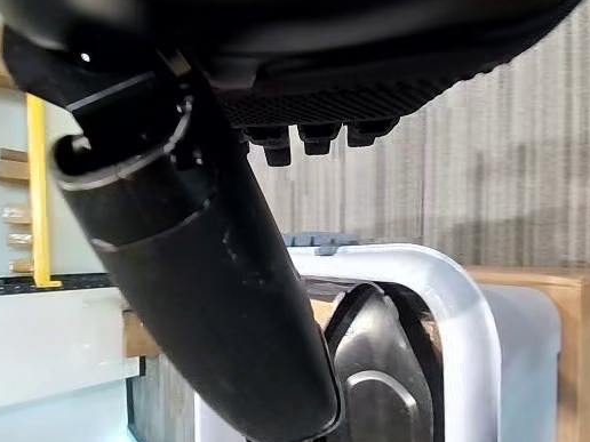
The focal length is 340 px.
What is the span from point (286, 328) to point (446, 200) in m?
0.72

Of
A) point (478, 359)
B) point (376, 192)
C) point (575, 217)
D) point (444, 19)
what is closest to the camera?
point (444, 19)

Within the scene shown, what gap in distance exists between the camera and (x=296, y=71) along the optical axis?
0.06 metres

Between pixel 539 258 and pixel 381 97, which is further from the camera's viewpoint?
pixel 539 258

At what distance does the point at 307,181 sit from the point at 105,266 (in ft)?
3.26

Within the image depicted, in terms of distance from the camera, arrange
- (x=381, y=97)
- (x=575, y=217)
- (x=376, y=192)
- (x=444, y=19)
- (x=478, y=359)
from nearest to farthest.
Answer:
(x=444, y=19) < (x=381, y=97) < (x=478, y=359) < (x=575, y=217) < (x=376, y=192)

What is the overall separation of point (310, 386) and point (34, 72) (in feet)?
0.26

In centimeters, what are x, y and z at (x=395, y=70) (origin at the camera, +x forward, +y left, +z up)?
(6.2, -1.7, 2.5)

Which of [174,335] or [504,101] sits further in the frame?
[504,101]

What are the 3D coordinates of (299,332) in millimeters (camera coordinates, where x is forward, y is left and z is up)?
(73, -1, -24)

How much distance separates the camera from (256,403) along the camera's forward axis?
7.4 cm

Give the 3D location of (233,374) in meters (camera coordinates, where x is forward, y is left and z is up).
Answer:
(0.070, 0.013, -0.032)

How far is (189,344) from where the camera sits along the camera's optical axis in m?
0.07

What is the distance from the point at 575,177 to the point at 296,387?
25.99 inches

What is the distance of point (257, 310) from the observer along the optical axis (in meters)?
0.07

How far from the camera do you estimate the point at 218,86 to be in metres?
0.06

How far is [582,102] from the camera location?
56.0 centimetres

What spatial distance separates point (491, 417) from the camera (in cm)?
21.7

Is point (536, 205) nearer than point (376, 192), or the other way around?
point (536, 205)

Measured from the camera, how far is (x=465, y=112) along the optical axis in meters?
0.70

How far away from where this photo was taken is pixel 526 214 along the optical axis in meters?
0.61

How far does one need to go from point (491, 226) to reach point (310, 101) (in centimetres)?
67.8

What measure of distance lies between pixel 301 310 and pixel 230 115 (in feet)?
0.15
